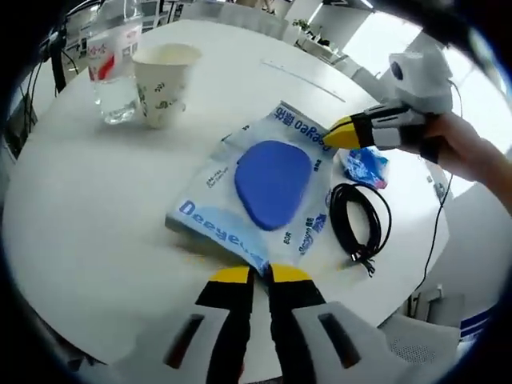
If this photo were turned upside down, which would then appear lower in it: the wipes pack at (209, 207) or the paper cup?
the paper cup
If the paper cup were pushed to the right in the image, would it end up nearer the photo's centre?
yes
